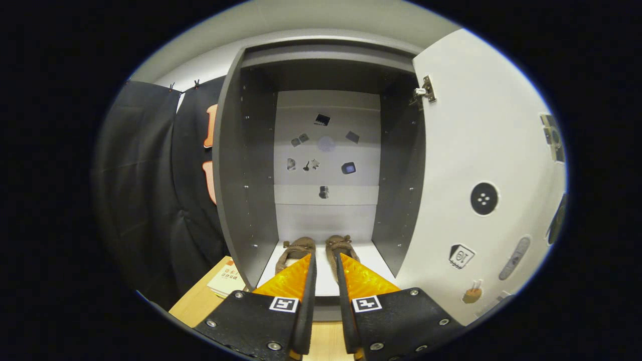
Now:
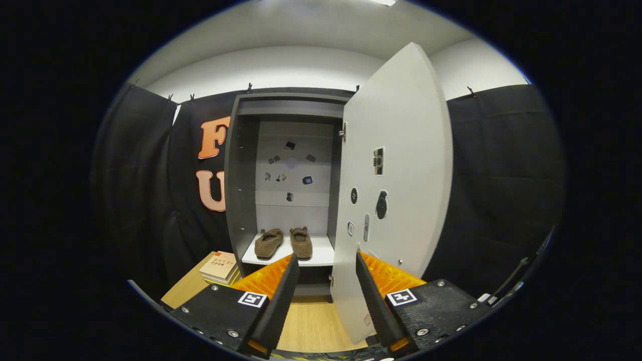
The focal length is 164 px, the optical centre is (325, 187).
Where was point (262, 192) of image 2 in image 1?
[284, 187]
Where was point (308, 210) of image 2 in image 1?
[349, 210]
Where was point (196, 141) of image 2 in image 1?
[202, 128]
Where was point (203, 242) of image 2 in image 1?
[217, 243]
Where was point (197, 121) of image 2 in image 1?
[202, 106]
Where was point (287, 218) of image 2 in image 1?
[320, 222]
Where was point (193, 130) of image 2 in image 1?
[198, 116]
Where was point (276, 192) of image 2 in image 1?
[304, 186]
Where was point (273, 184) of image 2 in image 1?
[300, 174]
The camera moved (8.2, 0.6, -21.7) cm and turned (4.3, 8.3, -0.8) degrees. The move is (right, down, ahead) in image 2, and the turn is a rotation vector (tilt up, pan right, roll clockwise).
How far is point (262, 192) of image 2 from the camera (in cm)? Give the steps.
In image 1: (284, 187)
Lens distortion: small
Corrected for the turn = (284, 187) rotated by (-4.3, -8.3, 0.8) degrees = (257, 199)
Shift in y = 199 - 192 = 7 px, too small to triangulate
Estimated depth ≈ 71.4 cm
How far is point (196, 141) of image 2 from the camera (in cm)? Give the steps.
In image 1: (202, 128)
Lens distortion: too large to triangulate
Estimated depth ≈ 83.2 cm
